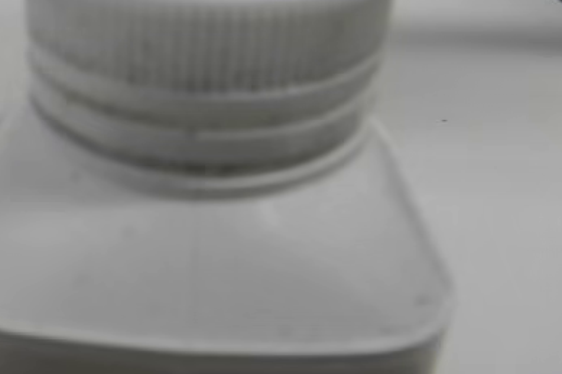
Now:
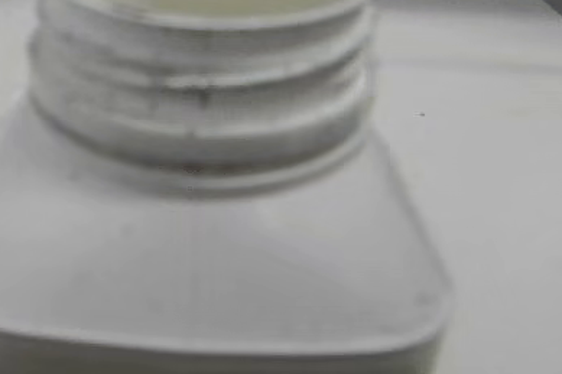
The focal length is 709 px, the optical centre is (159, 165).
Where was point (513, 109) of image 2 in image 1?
[530, 115]
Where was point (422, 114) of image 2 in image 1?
[436, 119]
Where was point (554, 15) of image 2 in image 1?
out of view
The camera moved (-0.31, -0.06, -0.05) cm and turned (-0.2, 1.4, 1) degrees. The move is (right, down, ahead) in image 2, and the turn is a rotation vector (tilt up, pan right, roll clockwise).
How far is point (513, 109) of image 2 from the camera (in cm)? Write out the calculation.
Match in image 1: (530, 115)
Lens distortion: small
Corrected for the turn = (530, 115) rotated by (0.2, -1.4, -1) degrees = (507, 107)
Disparity in x = 507 − 513 = -6 px, too small to triangulate
Depth ≈ 31.0 cm
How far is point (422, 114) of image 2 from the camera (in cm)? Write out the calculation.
Match in image 1: (436, 119)
Lens distortion: small
Corrected for the turn = (436, 119) rotated by (0.2, -1.4, -1) degrees = (415, 112)
Disparity in x = 415 − 422 = -7 px, too small to triangulate
Depth ≈ 30.3 cm
